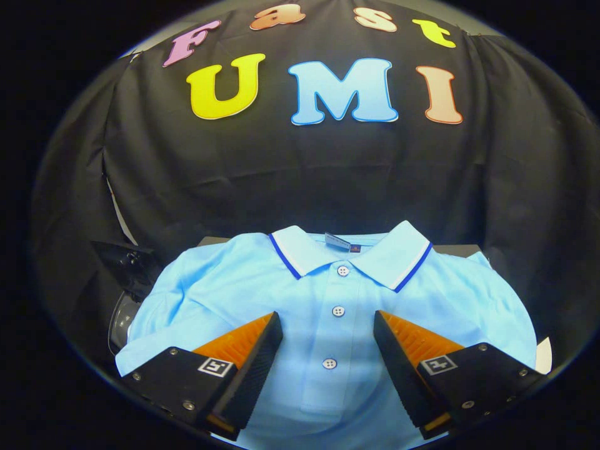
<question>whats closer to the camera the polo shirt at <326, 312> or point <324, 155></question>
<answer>polo shirt at <326, 312></answer>
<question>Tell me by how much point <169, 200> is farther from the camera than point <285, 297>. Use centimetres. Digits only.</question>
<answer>58.8</answer>
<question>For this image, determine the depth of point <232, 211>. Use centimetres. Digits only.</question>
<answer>80.9</answer>
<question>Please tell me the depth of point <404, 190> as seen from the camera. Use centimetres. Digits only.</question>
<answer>67.0</answer>
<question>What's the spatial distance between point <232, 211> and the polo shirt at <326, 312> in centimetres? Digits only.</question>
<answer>74.0</answer>
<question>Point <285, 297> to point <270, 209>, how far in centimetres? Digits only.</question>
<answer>66.0</answer>
